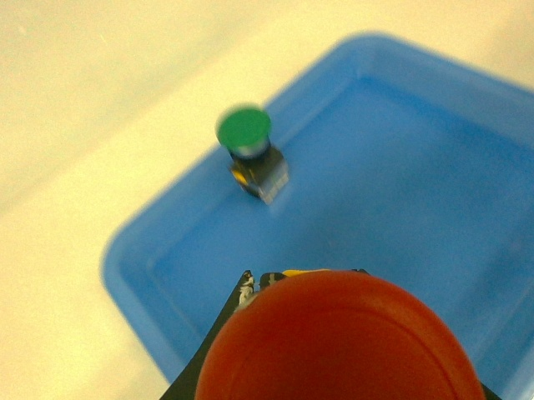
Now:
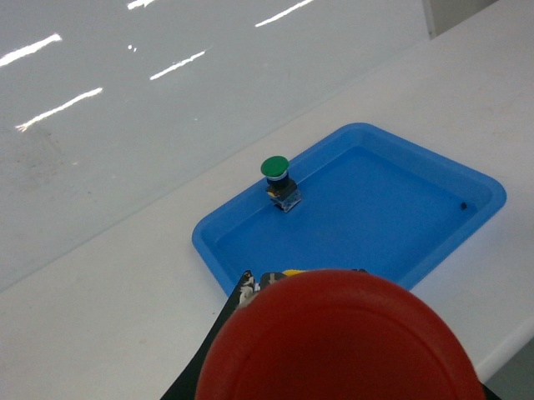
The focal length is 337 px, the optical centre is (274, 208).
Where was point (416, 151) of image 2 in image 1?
[484, 81]
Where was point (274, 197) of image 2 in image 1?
[245, 181]
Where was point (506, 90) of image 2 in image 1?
out of view
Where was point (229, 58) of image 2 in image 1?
out of view
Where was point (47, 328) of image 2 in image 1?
out of view
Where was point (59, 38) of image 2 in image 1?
out of view
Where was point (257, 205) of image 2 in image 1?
[215, 193]
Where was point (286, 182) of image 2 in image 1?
[265, 154]
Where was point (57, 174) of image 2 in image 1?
out of view
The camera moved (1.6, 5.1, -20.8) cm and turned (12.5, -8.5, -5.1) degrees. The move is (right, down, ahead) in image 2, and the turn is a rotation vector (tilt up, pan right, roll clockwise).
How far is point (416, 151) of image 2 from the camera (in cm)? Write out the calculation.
In image 1: (484, 81)
Lens distortion: small
With the camera's turn undone = (484, 81) rotated by (-12.5, 8.5, 5.1) degrees = (555, 172)
Parallax in x = 555 - 416 = 139 px
Pixels from centre = 555 - 274 = 281 px
Depth = (focal length * move right - pixels from centre * move ahead) / parallax = (337 * 1.6 - 281 * (-20.8)) / 139 = (539.2 - (-5844.8)) / 139 = 6384 / 139 = 45.9 cm
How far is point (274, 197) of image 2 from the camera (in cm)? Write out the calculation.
In image 1: (245, 181)
Lens distortion: small
With the camera's turn undone = (245, 181) rotated by (-12.5, 8.5, 5.1) degrees = (294, 255)
Parallax in y = 255 - 197 = 58 px
Pixels from centre = 255 - 208 = 47 px
Depth = (focal length * move down - pixels from centre * move ahead) / parallax = (337 * 5.1 - 47 * (-20.8)) / 58 = (1718.7 - (-977.6)) / 58 = 2696.3 / 58 = 46.5 cm
